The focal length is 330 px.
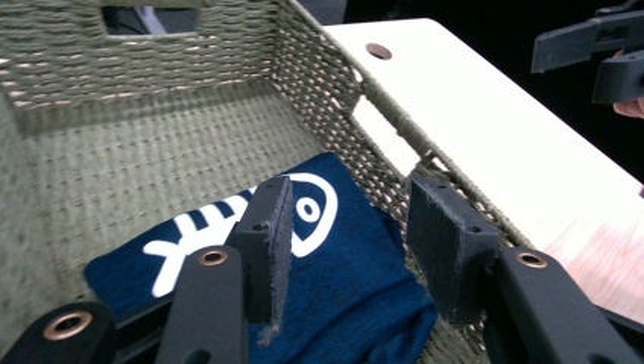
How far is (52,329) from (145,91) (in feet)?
1.14

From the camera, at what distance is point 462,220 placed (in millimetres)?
76

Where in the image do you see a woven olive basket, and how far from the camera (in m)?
(152, 69), 0.331 m

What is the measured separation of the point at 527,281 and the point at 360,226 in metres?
0.21

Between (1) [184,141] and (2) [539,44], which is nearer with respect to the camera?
(2) [539,44]

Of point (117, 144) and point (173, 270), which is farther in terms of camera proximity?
point (117, 144)

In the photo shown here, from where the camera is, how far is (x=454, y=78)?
0.58 meters

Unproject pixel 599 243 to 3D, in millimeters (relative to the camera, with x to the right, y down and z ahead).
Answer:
(352, 78, 416)

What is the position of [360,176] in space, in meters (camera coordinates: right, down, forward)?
(0.038, -0.006, 0.327)

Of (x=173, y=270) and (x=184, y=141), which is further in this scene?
(x=184, y=141)

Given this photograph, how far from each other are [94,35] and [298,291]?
0.27m

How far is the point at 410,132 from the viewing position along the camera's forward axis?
0.835ft

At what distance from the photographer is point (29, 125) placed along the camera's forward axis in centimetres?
28.9

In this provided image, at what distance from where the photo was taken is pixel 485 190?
1.360ft

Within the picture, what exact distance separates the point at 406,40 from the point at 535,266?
62.9 cm

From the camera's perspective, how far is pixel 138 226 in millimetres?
262

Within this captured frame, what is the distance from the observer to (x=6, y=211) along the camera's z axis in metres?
0.18

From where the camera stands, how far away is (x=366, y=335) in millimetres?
218
